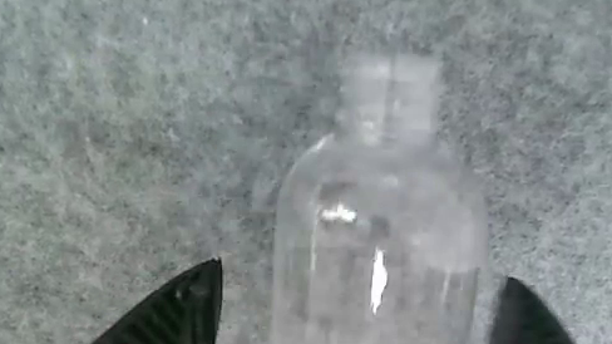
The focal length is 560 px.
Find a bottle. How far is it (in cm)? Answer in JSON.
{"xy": [381, 232], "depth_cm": 12.7}
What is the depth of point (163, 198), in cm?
12.9
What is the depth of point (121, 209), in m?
0.129
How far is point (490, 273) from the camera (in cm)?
14.3
